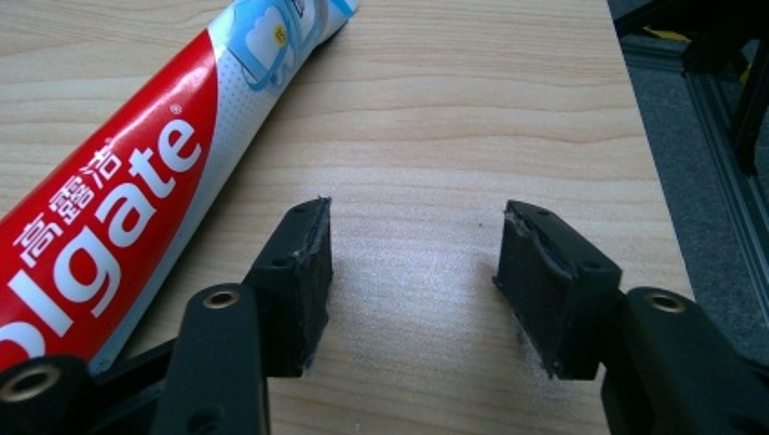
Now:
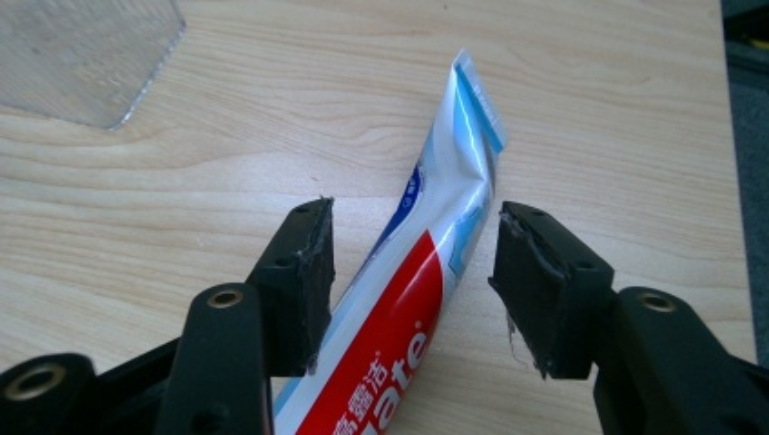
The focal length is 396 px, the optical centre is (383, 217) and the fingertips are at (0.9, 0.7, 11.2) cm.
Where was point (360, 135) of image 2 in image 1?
[189, 18]
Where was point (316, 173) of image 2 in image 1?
[134, 56]
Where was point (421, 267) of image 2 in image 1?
[192, 68]
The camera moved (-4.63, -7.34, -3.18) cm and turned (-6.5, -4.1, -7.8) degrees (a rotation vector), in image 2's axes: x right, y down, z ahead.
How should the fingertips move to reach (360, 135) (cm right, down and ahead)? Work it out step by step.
Match in image 1: (189, 18)
Lens distortion: small
With the camera's turn undone = (189, 18) rotated by (6.5, 4.1, 7.8) degrees = (243, -59)
Shift in y = -59 − 135 = -194 px
Pixels from centre = -59 − 217 = -276 px
Depth = (focal length × move down − pixels from centre × move ahead) ÷ shift = (396 × (-7.34) − (-276) × (-3.18)) ÷ (-194) = (-2906.64 − 877.68) ÷ (-194) = -3784.32 ÷ (-194) = 19.5 cm
Right of the camera = (x − centre x) × depth ÷ focal length = (360 − 383) × 19.5 ÷ 396 = -1.1 cm
Down from the camera = (y − centre y) × depth ÷ focal length = (135 − 217) × 19.5 ÷ 396 = -4.0 cm
From the fingertips = (right, down, depth) − fingertips = (-1.1, -4.0, 19.5) − (0.9, 0.7, 11.2) = (-2.0, -4.7, 8.3) cm
Between the fingers? no
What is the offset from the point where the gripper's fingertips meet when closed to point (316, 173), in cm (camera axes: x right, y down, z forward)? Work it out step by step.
Match in image 1: (134, 56)
Lens distortion: small
With the camera's turn undone = (134, 56) rotated by (6.5, 4.1, 7.8) degrees = (186, -23)
Shift in y = -23 − 173 = -196 px
Pixels from centre = -23 − 217 = -240 px
Depth = (focal length × move down − pixels from centre × move ahead) ÷ shift = (396 × (-7.34) − (-240) × (-3.18)) ÷ (-196) = (-2906.64 − 763.2) ÷ (-196) = -3669.84 ÷ (-196) = 18.7 cm
Right of the camera = (x − centre x) × depth ÷ focal length = (316 − 383) × 18.7 ÷ 396 = -3.2 cm
Down from the camera = (y − centre y) × depth ÷ focal length = (173 − 217) × 18.7 ÷ 396 = -2.1 cm
From the fingertips = (right, down, depth) − fingertips = (-3.2, -2.1, 18.7) − (0.9, 0.7, 11.2) = (-4.1, -2.8, 7.5) cm
Between the fingers? no
